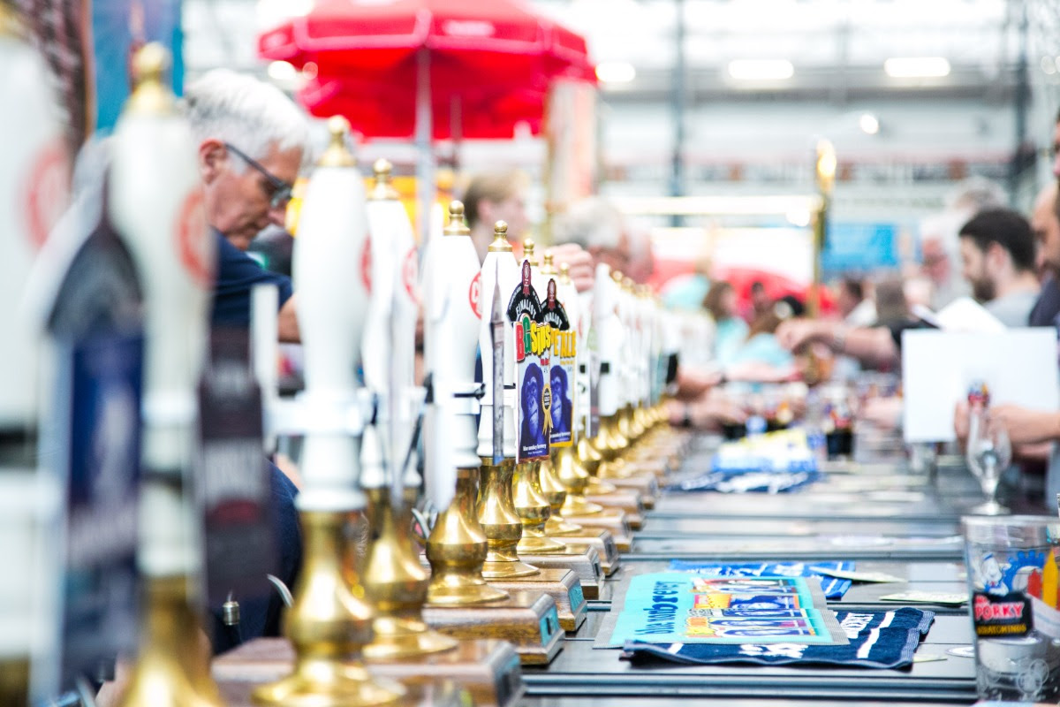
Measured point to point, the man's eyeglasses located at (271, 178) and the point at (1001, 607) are 1.43m apart.
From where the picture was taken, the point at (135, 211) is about 1.37m away.
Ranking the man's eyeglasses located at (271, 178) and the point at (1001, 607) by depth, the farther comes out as the man's eyeglasses located at (271, 178).
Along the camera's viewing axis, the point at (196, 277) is 1.41m out.
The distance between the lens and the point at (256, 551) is 1.49m.
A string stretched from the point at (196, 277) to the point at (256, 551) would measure 0.22m.
